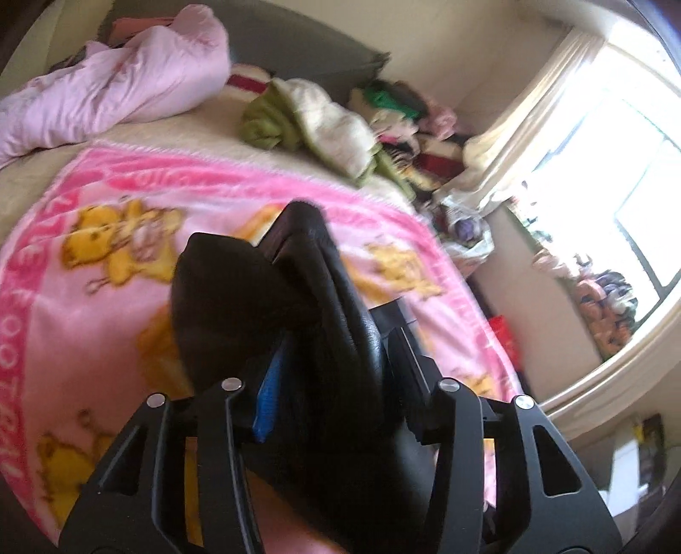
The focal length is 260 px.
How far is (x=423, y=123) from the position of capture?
150.2cm

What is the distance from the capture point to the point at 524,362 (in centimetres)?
137.6

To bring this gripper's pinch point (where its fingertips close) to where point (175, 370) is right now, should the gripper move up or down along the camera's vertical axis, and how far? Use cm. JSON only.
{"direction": "down", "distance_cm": 7.3}

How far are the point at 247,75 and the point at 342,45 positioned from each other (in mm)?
751

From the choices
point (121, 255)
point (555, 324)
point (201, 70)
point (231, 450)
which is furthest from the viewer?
point (555, 324)

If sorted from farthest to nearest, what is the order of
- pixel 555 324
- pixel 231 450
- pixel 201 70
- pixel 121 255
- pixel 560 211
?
pixel 560 211
pixel 555 324
pixel 201 70
pixel 121 255
pixel 231 450

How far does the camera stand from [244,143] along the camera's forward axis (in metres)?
0.70

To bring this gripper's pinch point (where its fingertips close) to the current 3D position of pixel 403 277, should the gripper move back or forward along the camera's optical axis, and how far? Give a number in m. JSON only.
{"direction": "forward", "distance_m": 0.454}

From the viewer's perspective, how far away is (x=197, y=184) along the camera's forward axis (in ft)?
1.45

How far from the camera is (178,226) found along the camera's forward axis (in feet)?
1.17

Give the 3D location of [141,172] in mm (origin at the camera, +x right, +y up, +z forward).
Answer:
(-375, 188, 367)

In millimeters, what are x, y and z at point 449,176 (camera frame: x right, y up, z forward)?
(811, 706, 1739)

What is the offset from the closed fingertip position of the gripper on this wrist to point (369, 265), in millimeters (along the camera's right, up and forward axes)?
(63, 49, 418)

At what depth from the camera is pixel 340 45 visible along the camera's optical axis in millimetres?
1338

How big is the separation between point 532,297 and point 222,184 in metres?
1.83

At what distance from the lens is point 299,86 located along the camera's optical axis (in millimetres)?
722

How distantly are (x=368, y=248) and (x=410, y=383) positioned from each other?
0.53m

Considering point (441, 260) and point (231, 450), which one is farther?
point (441, 260)

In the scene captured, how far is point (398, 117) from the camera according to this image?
4.645 feet

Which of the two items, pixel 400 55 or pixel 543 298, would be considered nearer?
pixel 543 298

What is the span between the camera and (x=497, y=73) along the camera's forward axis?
1.61 meters

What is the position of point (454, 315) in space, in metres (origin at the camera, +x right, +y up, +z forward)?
(0.279, -0.106, 0.590)

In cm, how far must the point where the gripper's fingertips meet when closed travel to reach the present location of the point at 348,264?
38.9

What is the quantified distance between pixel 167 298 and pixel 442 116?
178.7cm

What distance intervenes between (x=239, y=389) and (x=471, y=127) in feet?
7.21

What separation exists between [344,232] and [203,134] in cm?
52.4

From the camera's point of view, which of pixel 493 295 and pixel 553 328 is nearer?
pixel 553 328
